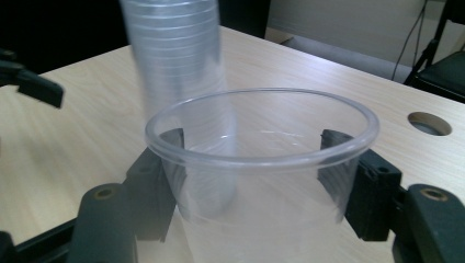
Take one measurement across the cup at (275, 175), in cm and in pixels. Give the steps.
True span: about 5.7 cm
Edge pixels: (167, 175), (353, 175)
Span in pixels = 353 - 167 = 186 px
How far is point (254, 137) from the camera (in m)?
0.147
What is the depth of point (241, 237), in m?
0.068
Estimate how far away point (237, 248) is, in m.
0.070
